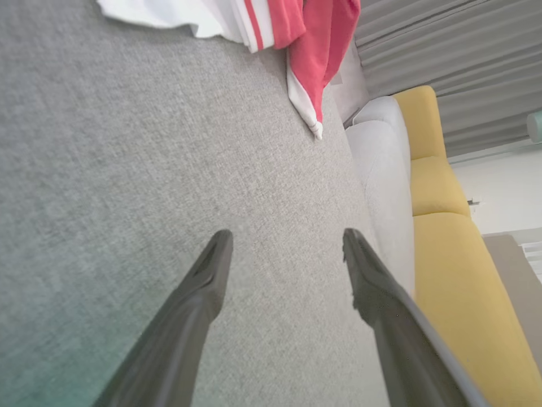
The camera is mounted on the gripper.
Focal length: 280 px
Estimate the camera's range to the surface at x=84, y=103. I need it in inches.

roughly 4 in

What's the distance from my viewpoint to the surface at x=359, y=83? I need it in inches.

roughly 113 in

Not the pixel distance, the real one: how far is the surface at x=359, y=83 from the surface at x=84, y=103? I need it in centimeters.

roughly 317 cm

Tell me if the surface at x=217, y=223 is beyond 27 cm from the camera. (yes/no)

no

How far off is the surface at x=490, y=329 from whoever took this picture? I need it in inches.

roughly 31 in

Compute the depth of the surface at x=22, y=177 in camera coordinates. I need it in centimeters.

roughly 8 cm

